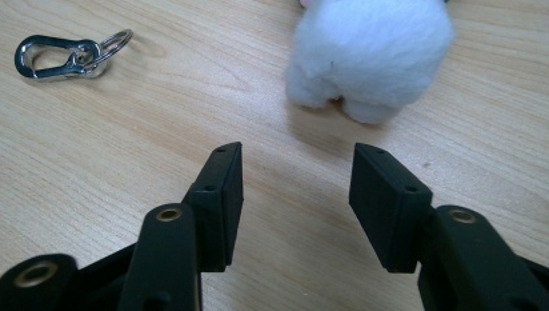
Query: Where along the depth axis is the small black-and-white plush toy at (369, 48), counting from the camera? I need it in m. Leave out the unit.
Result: 0.086
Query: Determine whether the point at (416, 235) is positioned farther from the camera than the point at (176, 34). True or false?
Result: False
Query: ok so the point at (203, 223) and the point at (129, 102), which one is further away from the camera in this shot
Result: point at (129, 102)
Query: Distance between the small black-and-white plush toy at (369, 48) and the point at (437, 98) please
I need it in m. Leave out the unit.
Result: 0.063
